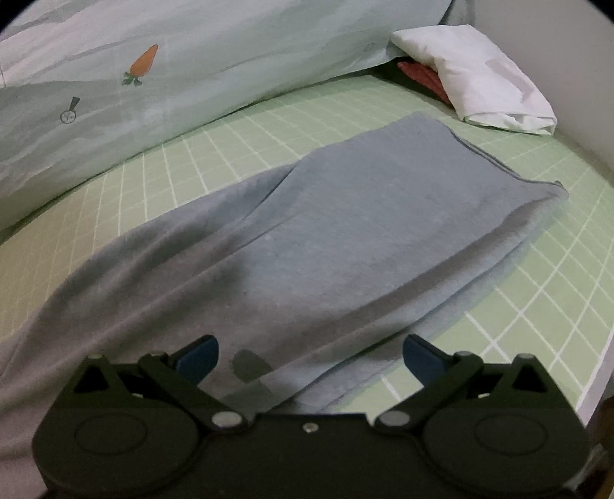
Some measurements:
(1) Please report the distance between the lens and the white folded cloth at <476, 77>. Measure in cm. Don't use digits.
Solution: thirty-five centimetres
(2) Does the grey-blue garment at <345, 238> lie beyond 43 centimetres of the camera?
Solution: no
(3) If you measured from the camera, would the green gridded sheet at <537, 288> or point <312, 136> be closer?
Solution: the green gridded sheet at <537, 288>
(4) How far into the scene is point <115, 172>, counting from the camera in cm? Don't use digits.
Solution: thirty-eight centimetres
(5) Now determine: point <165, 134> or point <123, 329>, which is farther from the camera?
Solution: point <165, 134>
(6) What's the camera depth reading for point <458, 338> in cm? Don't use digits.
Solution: sixteen centimetres
